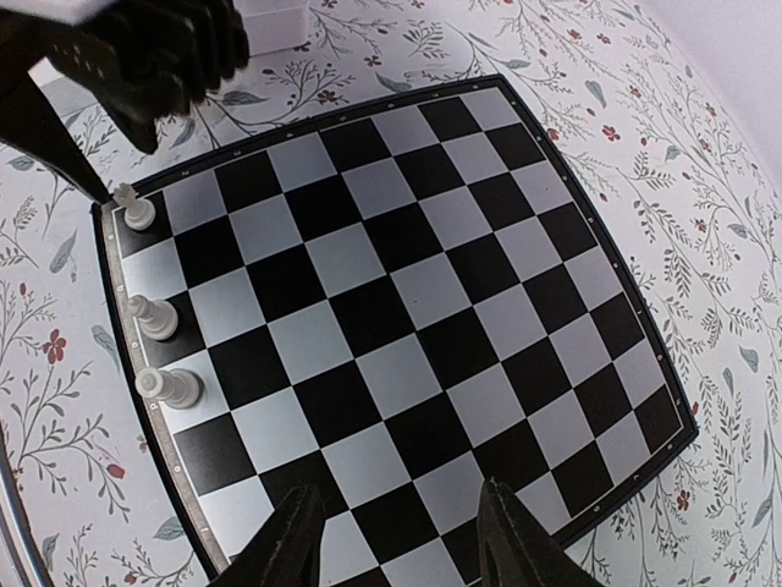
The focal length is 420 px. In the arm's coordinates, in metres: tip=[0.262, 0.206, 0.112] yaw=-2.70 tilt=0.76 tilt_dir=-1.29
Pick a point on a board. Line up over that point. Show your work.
Board: pixel (417, 323)
Going straight down, the gripper lands at: (369, 466)
Error right in the image ≈ 0.024 m
Error up in the image ≈ 0.067 m
Image right, in the arm's axes = (cos(yaw), sin(yaw)) = (cos(-2.70), sin(-2.70)) = (-0.904, -0.427)
Image up, in the arm's axes = (-sin(yaw), cos(yaw)) = (0.427, -0.904)
Move = error right × image right + error up × image up = 0.024 × (-0.904, -0.427) + 0.067 × (0.427, -0.904) = (0.007, -0.071) m
New position = tip + move = (0.262, 0.206) + (0.007, -0.071) = (0.269, 0.135) m
Length of the move = √(0.007² + (-0.071)²) = 0.071 m
Lined up before the move (within 0.02 m)? 0.071 ≥ 0.02, so no
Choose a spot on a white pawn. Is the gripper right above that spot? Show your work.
White pawn: pixel (159, 321)
Going straight down, the gripper lands at: (369, 466)
Error right in the image ≈ -0.098 m
Error up in the image ≈ 0.063 m
Image right, in the arm's axes = (cos(yaw), sin(yaw)) = (cos(-2.70), sin(-2.70)) = (-0.904, -0.427)
Image up, in the arm's axes = (-sin(yaw), cos(yaw)) = (0.427, -0.904)
Move = error right × image right + error up × image up = -0.098 × (-0.904, -0.427) + 0.063 × (0.427, -0.904) = (0.115, -0.015) m
New position = tip + move = (0.262, 0.206) + (0.115, -0.015) = (0.377, 0.191) m
Length of the move = √(0.115² + (-0.015)²) = 0.116 m
Lined up (within 0.02 m)? 0.116 ≥ 0.02, so no
